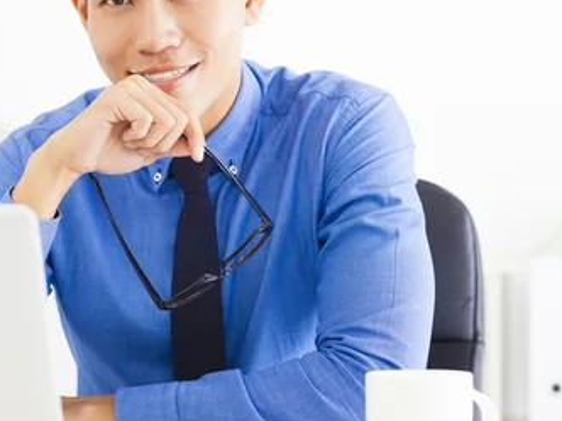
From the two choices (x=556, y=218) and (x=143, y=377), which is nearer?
(x=143, y=377)

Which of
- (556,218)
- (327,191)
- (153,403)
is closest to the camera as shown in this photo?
(153,403)

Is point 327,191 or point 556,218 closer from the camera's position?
point 327,191

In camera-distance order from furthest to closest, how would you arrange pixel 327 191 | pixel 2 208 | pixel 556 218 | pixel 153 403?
pixel 556 218 → pixel 327 191 → pixel 153 403 → pixel 2 208

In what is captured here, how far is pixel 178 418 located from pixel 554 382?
72.3 inches

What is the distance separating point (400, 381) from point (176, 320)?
2.07ft

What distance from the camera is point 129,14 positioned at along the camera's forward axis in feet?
5.65

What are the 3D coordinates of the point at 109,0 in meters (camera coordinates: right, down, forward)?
(-0.22, -0.27, 1.72)

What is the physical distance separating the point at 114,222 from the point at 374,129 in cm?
36

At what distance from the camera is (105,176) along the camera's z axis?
1.78 m

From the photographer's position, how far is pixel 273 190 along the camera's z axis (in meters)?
1.75

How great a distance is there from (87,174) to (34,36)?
6.28ft

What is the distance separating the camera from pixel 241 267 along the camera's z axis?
172 cm

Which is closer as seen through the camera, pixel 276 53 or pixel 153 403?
pixel 153 403

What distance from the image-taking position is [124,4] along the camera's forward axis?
1724 mm

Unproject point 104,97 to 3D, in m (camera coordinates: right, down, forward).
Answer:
(-0.20, -0.13, 1.55)

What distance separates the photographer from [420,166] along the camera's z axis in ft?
11.5

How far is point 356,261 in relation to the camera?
1.57 m

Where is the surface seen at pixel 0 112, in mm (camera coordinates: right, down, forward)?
(-751, -263, 3606)

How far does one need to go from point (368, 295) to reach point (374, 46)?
6.78ft

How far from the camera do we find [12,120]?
11.4 ft

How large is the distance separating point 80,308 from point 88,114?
314 millimetres

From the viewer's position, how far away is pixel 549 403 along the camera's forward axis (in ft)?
10.0
